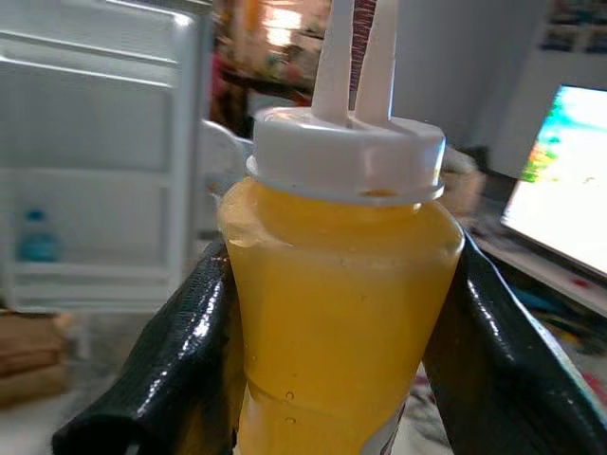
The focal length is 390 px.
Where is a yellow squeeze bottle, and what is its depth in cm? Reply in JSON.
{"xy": [344, 248], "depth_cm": 6.1}
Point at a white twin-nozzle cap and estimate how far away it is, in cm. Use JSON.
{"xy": [329, 152], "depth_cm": 6.1}
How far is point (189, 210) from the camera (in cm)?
88.5
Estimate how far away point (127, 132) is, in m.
0.83
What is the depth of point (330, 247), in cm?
6.1
